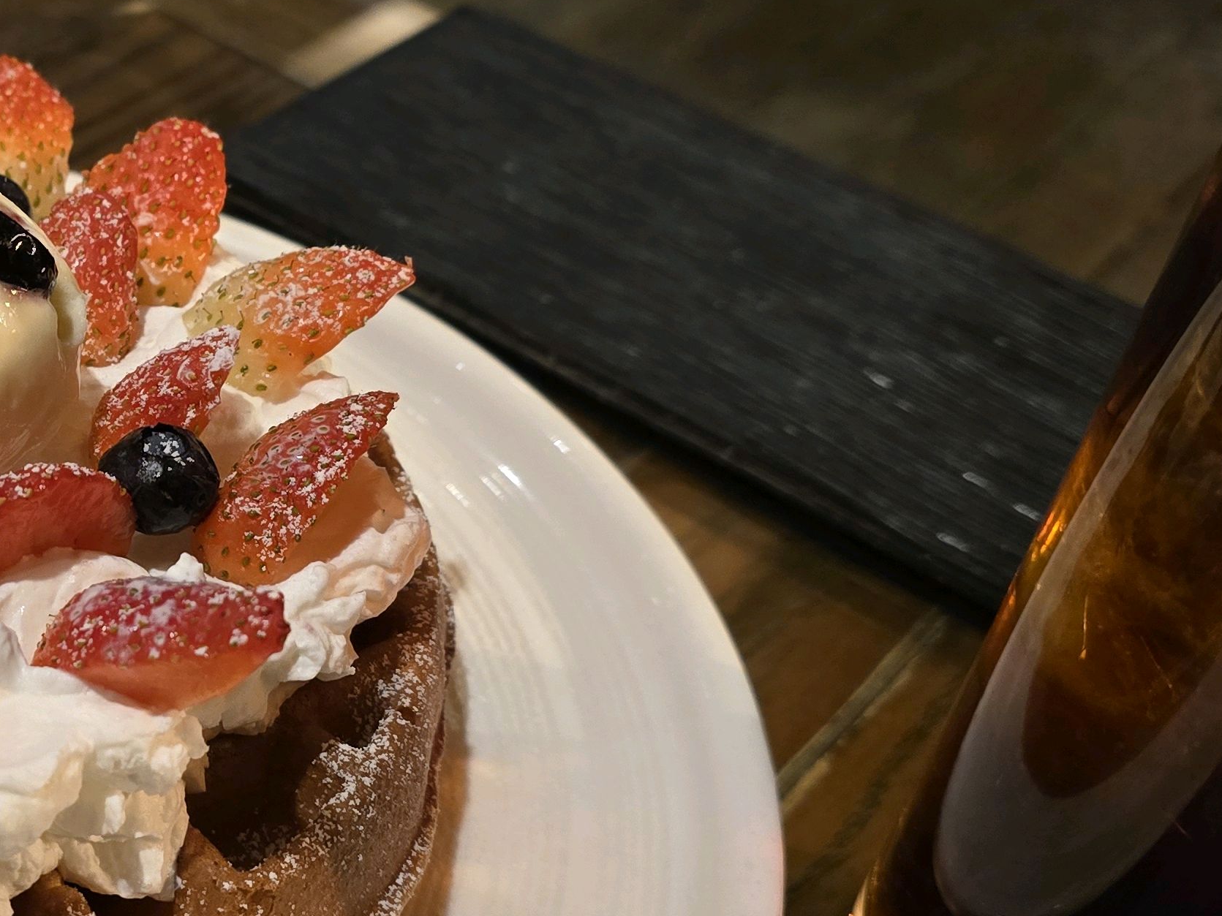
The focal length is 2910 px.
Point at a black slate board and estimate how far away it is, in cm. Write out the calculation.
Location: (706, 284)
Edge pixels: (305, 99), (1068, 455)
Span in the image = √((1068 - 305)² + (455 - 99)²) = 842 px
True span ≈ 16.6 cm
Distance = focal length × true span / span in the image = 2910 × 16.6 / 842 = 57.4 cm
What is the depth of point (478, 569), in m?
0.484
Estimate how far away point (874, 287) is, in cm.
58.1
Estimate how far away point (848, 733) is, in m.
0.482
